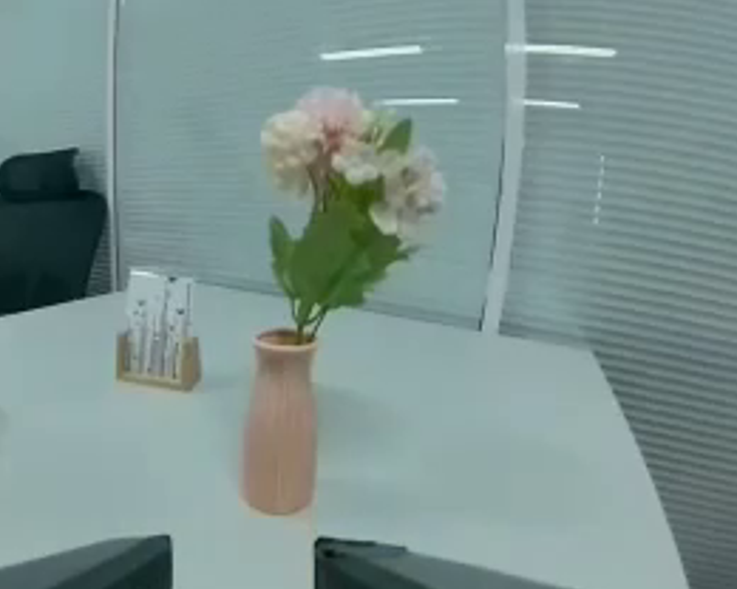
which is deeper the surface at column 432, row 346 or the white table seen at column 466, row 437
surface at column 432, row 346
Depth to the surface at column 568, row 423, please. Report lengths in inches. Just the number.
19.9
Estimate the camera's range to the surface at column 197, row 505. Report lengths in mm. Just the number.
278
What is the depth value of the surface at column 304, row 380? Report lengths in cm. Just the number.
28.4
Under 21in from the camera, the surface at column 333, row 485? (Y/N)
Y.
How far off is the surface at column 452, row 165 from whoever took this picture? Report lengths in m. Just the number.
0.865
